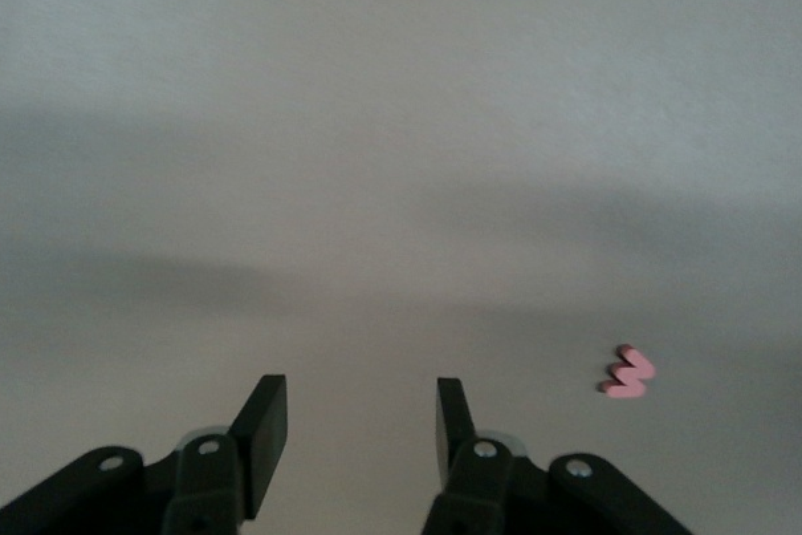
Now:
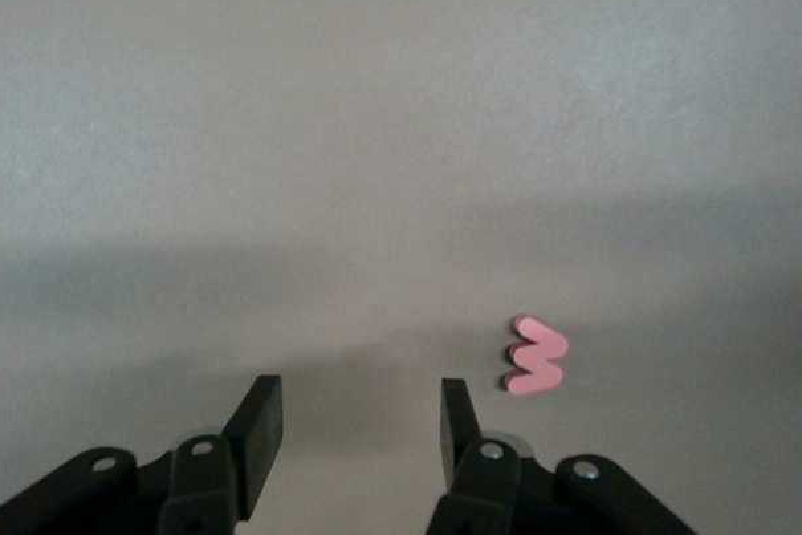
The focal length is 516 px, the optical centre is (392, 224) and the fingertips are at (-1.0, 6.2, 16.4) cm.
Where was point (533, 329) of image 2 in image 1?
[634, 357]
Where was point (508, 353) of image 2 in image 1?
[610, 368]
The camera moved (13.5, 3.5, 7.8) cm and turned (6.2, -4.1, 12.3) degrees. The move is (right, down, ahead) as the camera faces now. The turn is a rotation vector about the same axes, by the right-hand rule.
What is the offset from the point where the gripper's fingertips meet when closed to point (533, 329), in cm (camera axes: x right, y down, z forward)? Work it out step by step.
Same point in image 1: (634, 357)
Lens distortion: small
Corrected for the turn = (634, 357) rotated by (-6.2, 4.1, -12.3) degrees = (720, 361)
Parallax in x = 720 − 533 = 187 px
Pixels from centre = 720 − 392 = 328 px
Depth = (focal length × move right − pixels from centre × move ahead) / parallax = (516 × 13.5 − 328 × 7.8) / 187 = (6966 − 2558.4) / 187 = 4407.6 / 187 = 23.6 cm
Right of the camera = (x − centre x) × depth / focal length = (533 − 392) × 23.6 / 516 = 6.4 cm
Down from the camera = (y − centre y) × depth / focal length = (329 − 224) × 23.6 / 516 = 4.8 cm
Offset = (right, down, depth) − fingertips = (6.4, 4.8, 23.6) − (-1.0, 6.2, 16.4) = (7.4, -1.4, 7.2) cm
Would the fingertips close on that exact spot? no
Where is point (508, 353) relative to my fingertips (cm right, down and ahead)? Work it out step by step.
Same point in image 1: (610, 368)
Lens distortion: small
Corrected for the turn = (610, 368) rotated by (-6.2, 4.1, -12.3) degrees = (697, 378)
Parallax in x = 697 − 508 = 189 px
Pixels from centre = 697 − 392 = 305 px
Depth = (focal length × move right − pixels from centre × move ahead) / parallax = (516 × 13.5 − 305 × 7.8) / 189 = (6966 − 2379) / 189 = 4587 / 189 = 24.3 cm
Right of the camera = (x − centre x) × depth / focal length = (508 − 392) × 24.3 / 516 = 5.5 cm
Down from the camera = (y − centre y) × depth / focal length = (353 − 224) × 24.3 / 516 = 6.1 cm
Offset = (right, down, depth) − fingertips = (5.5, 6.1, 24.3) − (-1.0, 6.2, 16.4) = (6.5, -0.1, 7.9) cm
Would the fingertips close on that exact spot? no
